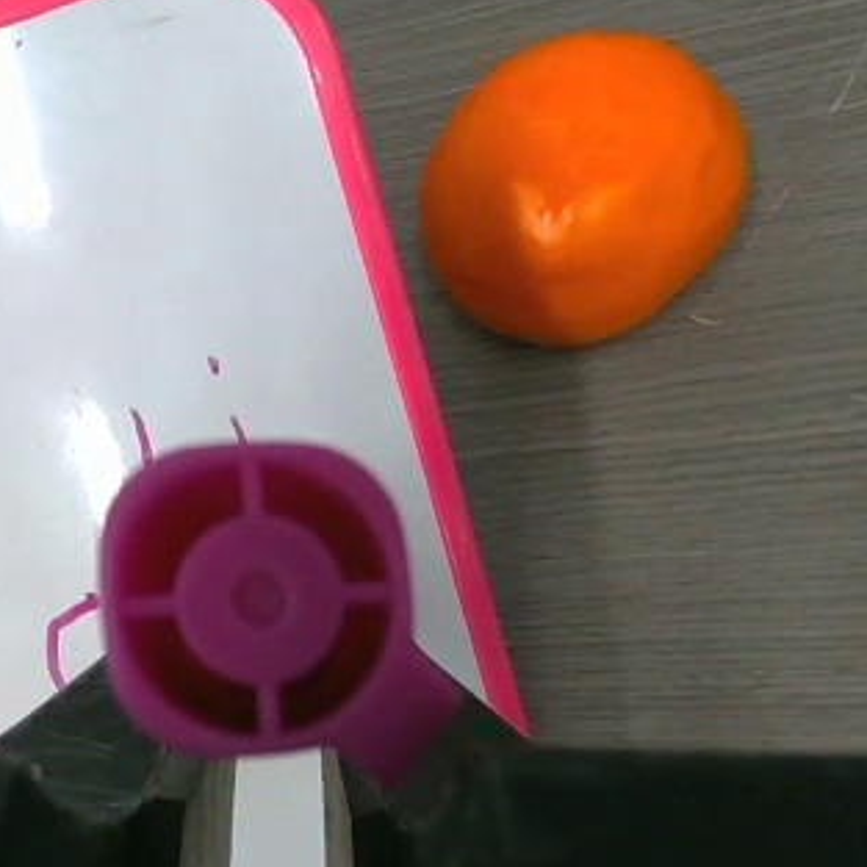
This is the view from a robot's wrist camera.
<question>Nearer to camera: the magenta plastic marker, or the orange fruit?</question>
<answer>the magenta plastic marker</answer>
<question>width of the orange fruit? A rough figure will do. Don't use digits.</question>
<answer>eight centimetres</answer>
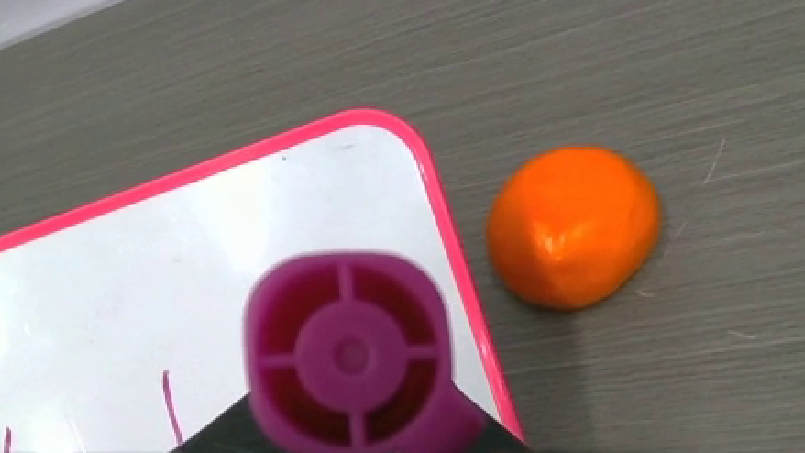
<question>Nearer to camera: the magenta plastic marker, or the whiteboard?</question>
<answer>the magenta plastic marker</answer>
